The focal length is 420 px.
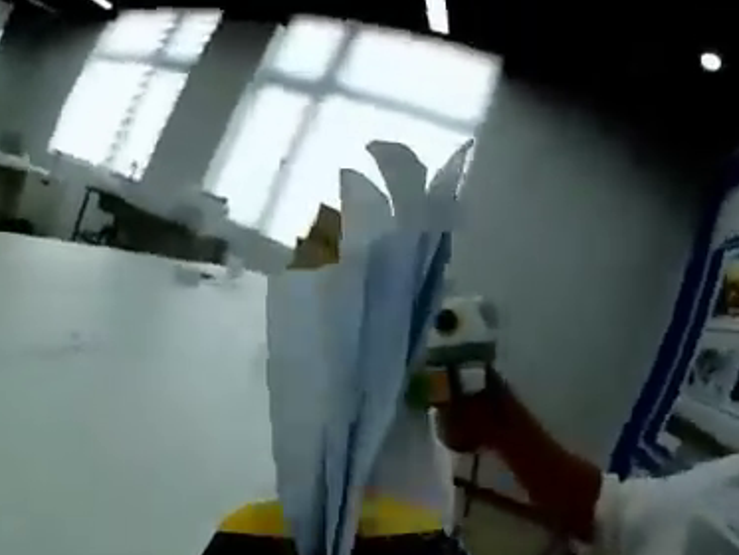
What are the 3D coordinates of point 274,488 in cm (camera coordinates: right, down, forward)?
(-10.3, 23.9, 42.0)

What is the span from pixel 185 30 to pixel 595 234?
148.09 inches

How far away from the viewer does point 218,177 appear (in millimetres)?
2892

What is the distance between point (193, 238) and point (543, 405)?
7.921 ft

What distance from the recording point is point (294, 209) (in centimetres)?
276.4

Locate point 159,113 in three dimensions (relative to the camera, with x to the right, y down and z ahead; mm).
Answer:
(-1764, -1440, 3064)

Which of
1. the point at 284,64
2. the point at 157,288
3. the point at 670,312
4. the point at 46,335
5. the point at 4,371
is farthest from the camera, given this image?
the point at 284,64

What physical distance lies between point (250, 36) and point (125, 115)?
1377 millimetres

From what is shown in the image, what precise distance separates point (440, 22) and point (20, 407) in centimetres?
266.9

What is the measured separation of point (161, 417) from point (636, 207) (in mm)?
2756

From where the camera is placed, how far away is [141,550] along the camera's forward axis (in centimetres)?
23.8

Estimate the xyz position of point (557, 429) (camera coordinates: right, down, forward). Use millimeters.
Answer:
(1177, 902, 2253)

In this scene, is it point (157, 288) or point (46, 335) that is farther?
point (157, 288)

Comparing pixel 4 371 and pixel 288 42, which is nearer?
pixel 4 371

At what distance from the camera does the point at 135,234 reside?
2.608 meters

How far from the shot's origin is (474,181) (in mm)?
2520

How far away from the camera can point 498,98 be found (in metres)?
2.523

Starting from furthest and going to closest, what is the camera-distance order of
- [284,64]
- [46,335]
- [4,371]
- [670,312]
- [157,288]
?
1. [284,64]
2. [670,312]
3. [157,288]
4. [46,335]
5. [4,371]

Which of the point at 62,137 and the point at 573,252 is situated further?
the point at 62,137

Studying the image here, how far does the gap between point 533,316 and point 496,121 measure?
1.252 m

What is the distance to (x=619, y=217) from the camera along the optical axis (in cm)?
228.2

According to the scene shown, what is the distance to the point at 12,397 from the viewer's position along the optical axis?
0.306 m

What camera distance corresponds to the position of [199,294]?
1153mm
